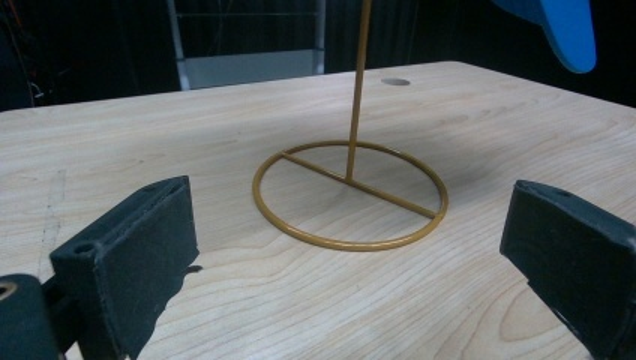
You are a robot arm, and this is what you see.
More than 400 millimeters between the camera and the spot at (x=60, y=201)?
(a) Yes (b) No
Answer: (b)
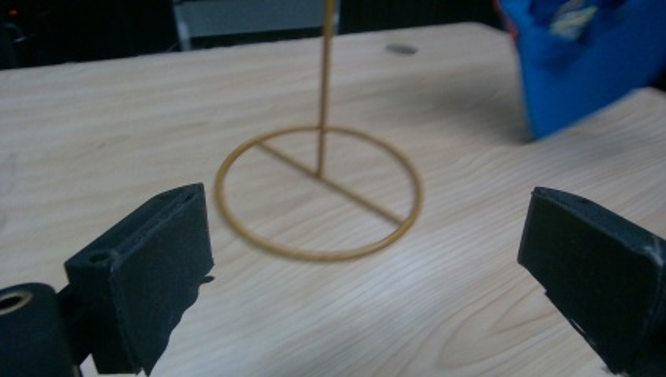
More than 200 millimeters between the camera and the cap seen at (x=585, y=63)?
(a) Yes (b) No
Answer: (a)
